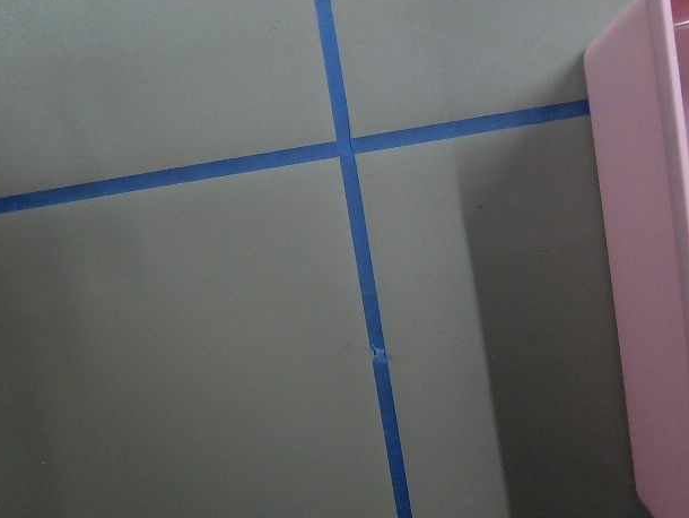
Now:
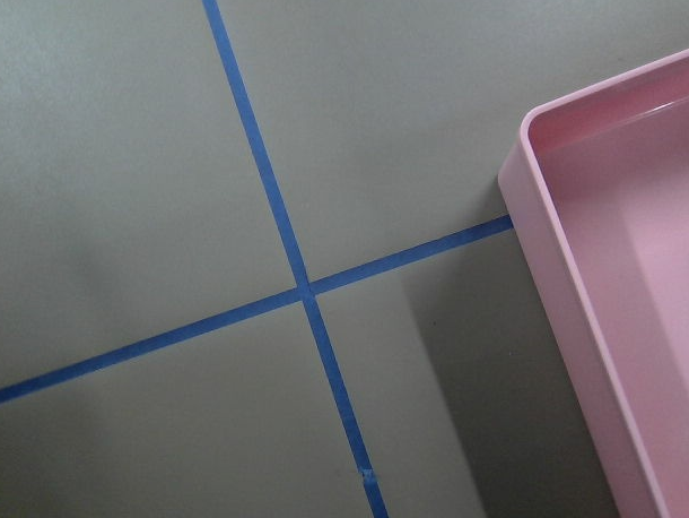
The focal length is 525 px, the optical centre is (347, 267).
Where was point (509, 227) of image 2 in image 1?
[585, 114]
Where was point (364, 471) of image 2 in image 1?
[376, 349]
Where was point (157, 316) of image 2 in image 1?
[173, 147]
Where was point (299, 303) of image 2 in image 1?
[336, 160]
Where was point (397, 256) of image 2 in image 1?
[454, 124]
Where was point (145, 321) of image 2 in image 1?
[158, 151]
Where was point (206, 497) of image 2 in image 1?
[202, 351]
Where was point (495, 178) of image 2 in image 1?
[582, 53]
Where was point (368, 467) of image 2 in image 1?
[381, 347]
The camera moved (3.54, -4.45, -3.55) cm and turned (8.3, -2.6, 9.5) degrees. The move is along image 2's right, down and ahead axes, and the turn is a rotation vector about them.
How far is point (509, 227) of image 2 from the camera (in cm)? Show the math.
Match in image 1: (585, 114)
Lens distortion: small
Without the rotation = (585, 114) rotated by (-8.3, 2.6, -9.5) degrees = (583, 153)
Disparity in x = 583 - 509 = 74 px
Pixels from centre = 583 - 347 = 236 px
Depth = (focal length * move right - pixels from centre * move ahead) / disparity = (525 * 3.54 - 236 * (-3.55)) / 74 = (1858.5 - (-837.8)) / 74 = 2696.3 / 74 = 36.4 cm
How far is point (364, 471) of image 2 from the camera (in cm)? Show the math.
Match in image 1: (376, 349)
Lens distortion: small
Without the rotation = (376, 349) rotated by (-8.3, 2.6, -9.5) degrees = (421, 421)
Disparity in x = 421 - 364 = 57 px
Pixels from centre = 421 - 347 = 74 px
Depth = (focal length * move right - pixels from centre * move ahead) / disparity = (525 * 3.54 - 74 * (-3.55)) / 57 = (1858.5 - (-262.7)) / 57 = 2121.2 / 57 = 37.2 cm
